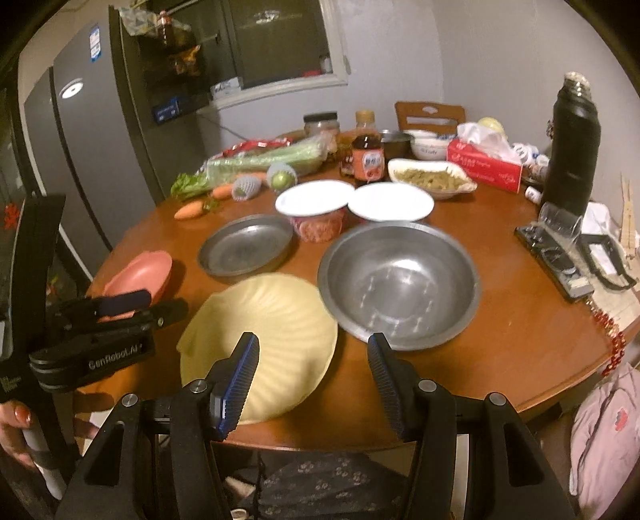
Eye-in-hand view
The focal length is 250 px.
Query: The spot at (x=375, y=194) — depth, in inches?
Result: about 12.8 inches
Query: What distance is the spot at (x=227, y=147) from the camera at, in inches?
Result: about 52.5 inches
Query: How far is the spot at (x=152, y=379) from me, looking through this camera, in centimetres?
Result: about 19.9 centimetres
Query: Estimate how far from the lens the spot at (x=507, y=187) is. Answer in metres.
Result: about 0.386 metres
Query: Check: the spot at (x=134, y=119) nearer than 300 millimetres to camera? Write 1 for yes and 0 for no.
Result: 0
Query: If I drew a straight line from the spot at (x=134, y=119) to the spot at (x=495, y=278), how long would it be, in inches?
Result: about 48.2 inches
